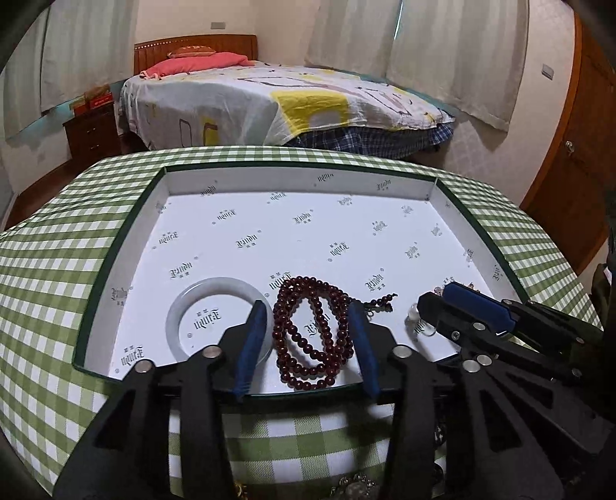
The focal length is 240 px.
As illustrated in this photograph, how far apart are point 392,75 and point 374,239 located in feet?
5.626

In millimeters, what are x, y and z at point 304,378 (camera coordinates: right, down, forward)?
(-2, 73, 119)

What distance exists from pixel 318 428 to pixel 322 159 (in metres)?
0.359

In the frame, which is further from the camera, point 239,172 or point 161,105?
point 161,105

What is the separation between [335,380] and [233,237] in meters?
0.136

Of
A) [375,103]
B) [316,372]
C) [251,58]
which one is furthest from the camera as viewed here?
[251,58]

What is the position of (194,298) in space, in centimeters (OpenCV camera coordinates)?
(-7.7, 3.4, 14.5)

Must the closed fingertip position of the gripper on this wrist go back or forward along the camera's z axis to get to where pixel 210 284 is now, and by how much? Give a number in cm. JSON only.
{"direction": "forward", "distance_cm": 2.0}

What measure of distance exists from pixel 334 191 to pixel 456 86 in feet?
4.921

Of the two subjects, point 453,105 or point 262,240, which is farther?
point 453,105

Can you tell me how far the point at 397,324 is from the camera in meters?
0.152

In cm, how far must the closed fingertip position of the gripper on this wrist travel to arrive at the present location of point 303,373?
3.7

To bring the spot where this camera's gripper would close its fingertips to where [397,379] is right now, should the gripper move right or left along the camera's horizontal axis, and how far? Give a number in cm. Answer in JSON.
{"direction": "right", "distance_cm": 3.0}

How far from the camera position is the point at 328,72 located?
1.332 meters

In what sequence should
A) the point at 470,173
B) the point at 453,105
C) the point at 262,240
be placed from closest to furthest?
the point at 262,240 → the point at 453,105 → the point at 470,173

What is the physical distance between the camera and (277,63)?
1892mm

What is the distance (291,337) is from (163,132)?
990mm

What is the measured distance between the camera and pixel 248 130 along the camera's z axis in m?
0.417

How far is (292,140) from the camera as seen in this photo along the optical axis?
16.00 inches

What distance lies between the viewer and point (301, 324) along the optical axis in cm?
14.5

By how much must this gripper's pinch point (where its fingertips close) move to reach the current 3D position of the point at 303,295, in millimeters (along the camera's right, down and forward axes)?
(-3, -3, 23)

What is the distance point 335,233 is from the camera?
0.212 metres

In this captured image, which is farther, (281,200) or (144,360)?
(281,200)

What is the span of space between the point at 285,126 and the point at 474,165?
1512mm

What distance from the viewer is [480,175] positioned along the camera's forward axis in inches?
49.76

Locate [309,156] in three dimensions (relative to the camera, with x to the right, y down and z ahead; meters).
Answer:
(0.002, -0.151, 0.369)

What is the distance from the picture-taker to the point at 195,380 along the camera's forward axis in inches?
2.37
